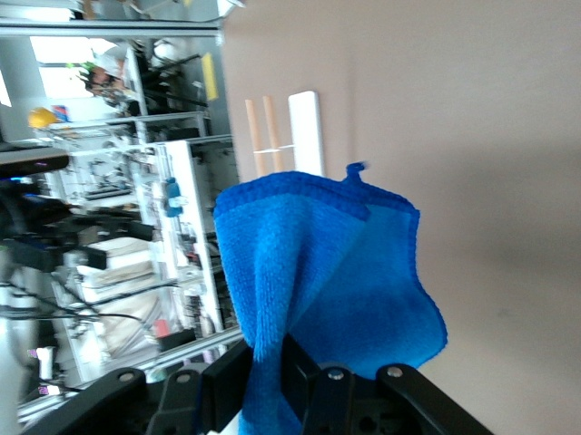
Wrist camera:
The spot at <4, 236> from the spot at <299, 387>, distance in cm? 42.7 cm
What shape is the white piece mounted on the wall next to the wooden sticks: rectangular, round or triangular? Rectangular
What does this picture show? A black gripper holds up a blue cloth near a plain wall with a white hook-like fixture, with a cluttered workspace in the background.
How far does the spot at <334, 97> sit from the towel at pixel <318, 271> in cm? 68.0 cm
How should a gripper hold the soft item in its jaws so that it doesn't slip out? Pinch a thick, bunched fold firmly
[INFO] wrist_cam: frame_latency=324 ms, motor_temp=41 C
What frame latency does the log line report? 324 ms
